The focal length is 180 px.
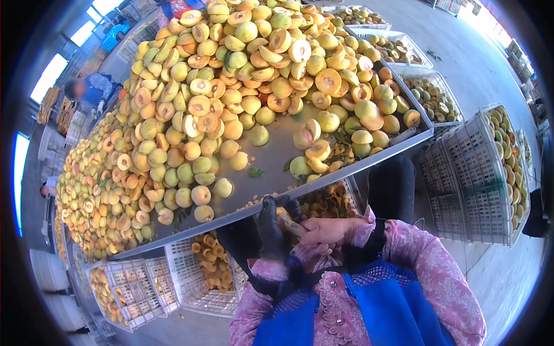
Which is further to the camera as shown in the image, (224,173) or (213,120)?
(224,173)

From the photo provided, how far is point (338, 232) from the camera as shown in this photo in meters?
0.314

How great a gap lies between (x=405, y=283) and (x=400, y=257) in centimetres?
8.1

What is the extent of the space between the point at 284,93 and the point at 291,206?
31.1cm

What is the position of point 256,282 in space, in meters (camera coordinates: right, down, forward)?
(-0.064, 0.230, 0.336)

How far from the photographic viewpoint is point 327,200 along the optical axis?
2.034 feet

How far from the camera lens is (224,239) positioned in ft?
1.575

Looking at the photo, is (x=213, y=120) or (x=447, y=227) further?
(x=447, y=227)

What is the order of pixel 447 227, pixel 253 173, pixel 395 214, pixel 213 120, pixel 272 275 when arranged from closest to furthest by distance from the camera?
pixel 272 275, pixel 395 214, pixel 213 120, pixel 253 173, pixel 447 227

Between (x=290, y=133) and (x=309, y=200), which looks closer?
(x=290, y=133)

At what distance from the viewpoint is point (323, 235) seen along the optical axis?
0.311 meters

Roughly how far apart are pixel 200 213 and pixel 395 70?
3.419 ft

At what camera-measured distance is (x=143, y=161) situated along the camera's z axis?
16.84 inches

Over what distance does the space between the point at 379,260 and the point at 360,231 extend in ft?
0.229

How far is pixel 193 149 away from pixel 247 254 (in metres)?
0.336

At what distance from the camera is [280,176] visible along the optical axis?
1.558 feet

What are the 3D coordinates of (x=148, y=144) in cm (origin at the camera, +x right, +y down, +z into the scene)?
(-43.1, -10.4, 42.9)

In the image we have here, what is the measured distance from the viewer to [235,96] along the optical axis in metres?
0.456

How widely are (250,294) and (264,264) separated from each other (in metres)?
0.078

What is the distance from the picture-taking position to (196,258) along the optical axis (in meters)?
0.814

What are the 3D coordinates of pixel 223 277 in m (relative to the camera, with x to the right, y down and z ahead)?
(-0.313, 0.510, 0.764)

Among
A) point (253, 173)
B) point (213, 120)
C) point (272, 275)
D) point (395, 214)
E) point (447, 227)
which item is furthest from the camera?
point (447, 227)

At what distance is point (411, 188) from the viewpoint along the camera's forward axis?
1.234 feet
